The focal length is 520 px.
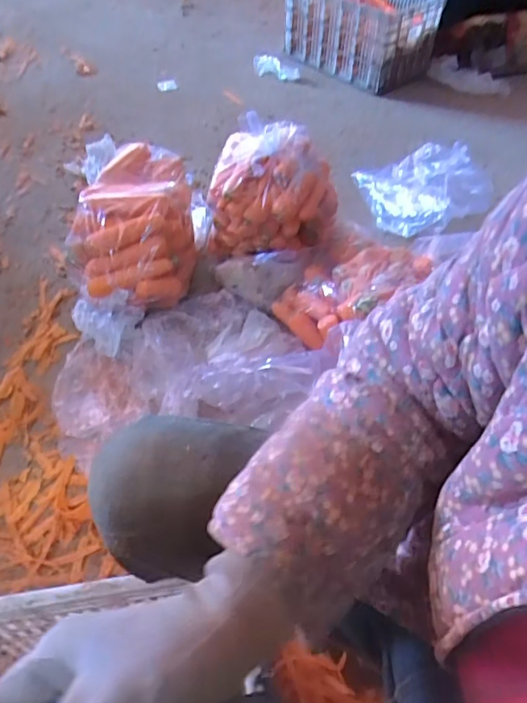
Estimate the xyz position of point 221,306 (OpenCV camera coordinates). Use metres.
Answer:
(-0.099, -0.105, 1.219)

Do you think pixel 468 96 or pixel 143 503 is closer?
pixel 143 503

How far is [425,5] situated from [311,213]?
112.0 cm

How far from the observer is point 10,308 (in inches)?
50.81

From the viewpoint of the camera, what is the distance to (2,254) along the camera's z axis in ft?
4.866

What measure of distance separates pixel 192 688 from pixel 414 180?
1444mm

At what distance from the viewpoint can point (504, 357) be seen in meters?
0.255

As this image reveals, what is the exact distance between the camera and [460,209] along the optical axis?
130.5cm

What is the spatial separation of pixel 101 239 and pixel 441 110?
5.029 ft

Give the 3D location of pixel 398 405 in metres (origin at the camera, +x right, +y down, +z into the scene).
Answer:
(0.082, 0.033, 0.316)

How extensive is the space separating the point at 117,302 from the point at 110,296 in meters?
0.024

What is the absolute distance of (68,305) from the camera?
1265 mm

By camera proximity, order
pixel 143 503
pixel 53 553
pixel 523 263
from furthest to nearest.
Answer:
pixel 53 553, pixel 143 503, pixel 523 263

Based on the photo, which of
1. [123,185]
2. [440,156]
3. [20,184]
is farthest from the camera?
[20,184]

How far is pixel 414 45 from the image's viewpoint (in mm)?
1800

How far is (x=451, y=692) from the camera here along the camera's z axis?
30.8cm

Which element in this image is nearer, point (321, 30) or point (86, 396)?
point (86, 396)

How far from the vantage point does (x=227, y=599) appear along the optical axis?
24.9 cm

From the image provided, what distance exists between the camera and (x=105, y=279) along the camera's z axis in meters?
1.108

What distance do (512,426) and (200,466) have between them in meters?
0.274

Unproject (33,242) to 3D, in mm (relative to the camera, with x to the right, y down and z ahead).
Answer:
(-673, -319, 1523)

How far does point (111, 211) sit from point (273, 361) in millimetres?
535

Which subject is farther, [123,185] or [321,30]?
[321,30]
